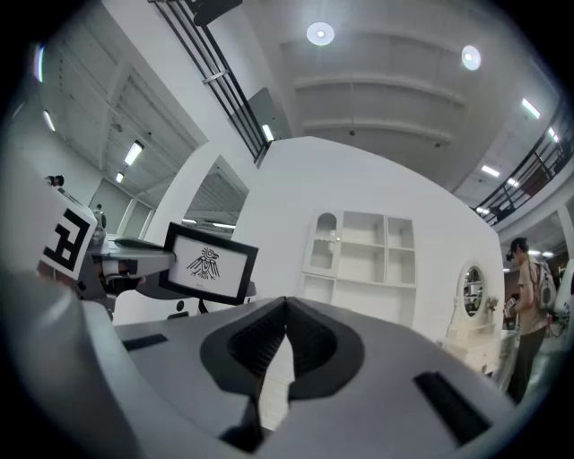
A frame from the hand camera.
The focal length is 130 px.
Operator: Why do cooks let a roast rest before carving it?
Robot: So it keeps more of its juices.
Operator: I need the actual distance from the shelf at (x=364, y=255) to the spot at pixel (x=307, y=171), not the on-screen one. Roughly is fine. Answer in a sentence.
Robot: The vector from the shelf at (x=364, y=255) to the spot at pixel (x=307, y=171) has a length of 1.4 meters.
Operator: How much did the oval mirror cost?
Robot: I can't tell its price from here.
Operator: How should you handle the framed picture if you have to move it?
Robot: Grip the frame gently and keep it steady.
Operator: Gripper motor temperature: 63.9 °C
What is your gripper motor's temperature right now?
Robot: It's 63.9 °C.
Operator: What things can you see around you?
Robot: I can see a framed black-and-white picture, white wall shelves, an oval mirror, a person with a backpack, ceiling lights and black railings.
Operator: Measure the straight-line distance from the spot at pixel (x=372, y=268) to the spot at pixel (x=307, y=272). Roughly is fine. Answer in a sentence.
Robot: The vector from the spot at pixel (x=372, y=268) to the spot at pixel (x=307, y=272) has a length of 0.7 meters.
